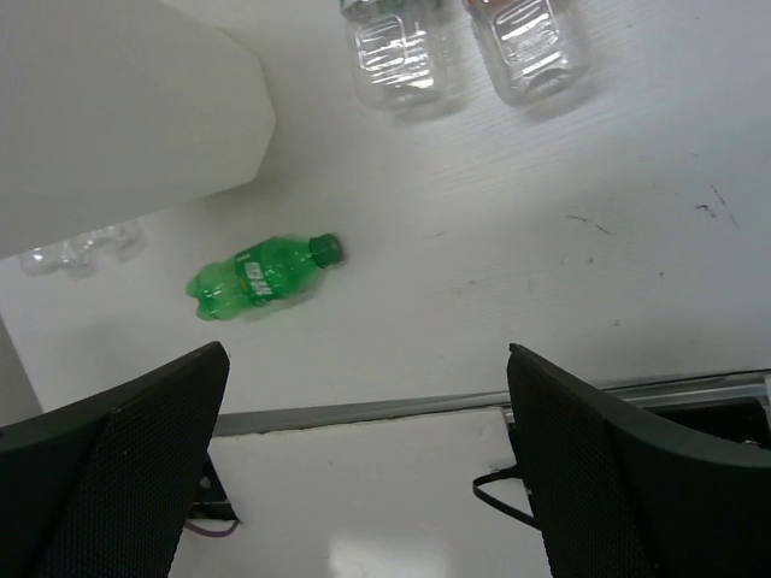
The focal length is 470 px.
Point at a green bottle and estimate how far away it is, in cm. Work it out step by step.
Location: (277, 270)
Endpoints: (254, 246), (277, 299)
Apparent span = sqrt((277 - 254)^2 + (299 - 246)^2) = 58 px
Actual span: about 5.5 cm
Distance from the camera = focal length * actual span / apparent span = 470 * 5.5 / 58 = 44.6 cm
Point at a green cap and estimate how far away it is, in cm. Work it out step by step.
Location: (325, 247)
Endpoints: (321, 236), (331, 264)
Apparent span = sqrt((331 - 321)^2 + (264 - 236)^2) = 30 px
Actual span: about 2.9 cm
Distance from the camera = focal length * actual span / apparent span = 470 * 2.9 / 30 = 45.4 cm
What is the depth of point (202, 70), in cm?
36.6
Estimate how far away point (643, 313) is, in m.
0.374
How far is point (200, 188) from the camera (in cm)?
41.4
